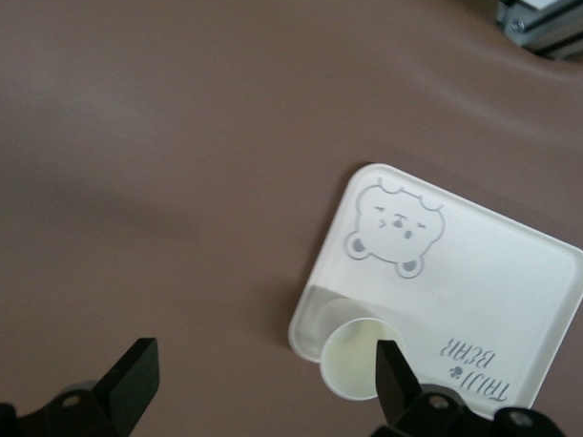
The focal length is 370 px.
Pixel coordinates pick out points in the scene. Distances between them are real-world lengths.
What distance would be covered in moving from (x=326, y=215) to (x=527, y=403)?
33.7 cm

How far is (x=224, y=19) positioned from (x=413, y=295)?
0.343m

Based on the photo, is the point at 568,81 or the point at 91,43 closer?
the point at 91,43

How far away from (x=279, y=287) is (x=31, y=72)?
0.312 meters

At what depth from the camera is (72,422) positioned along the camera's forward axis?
9.4 centimetres

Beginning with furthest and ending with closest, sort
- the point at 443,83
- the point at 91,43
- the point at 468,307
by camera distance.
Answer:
the point at 468,307
the point at 443,83
the point at 91,43

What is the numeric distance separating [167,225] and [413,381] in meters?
0.303

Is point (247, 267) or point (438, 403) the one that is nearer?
point (438, 403)

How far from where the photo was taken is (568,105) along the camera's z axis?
0.405 meters

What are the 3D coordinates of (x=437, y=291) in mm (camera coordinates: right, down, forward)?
(162, 81, 408)

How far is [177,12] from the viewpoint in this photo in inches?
13.68

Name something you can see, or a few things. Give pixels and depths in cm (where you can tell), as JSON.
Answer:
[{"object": "cup", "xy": [355, 358]}, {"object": "tray", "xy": [479, 282], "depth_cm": 41.4}]

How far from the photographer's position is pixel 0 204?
34.8 cm

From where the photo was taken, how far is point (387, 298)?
0.402 metres

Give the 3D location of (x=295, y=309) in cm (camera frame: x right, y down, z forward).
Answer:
(0.4, 9.7, 39.4)

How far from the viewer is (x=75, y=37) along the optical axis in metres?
0.340

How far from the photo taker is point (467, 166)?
0.399 meters

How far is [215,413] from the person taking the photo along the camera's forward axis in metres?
0.396
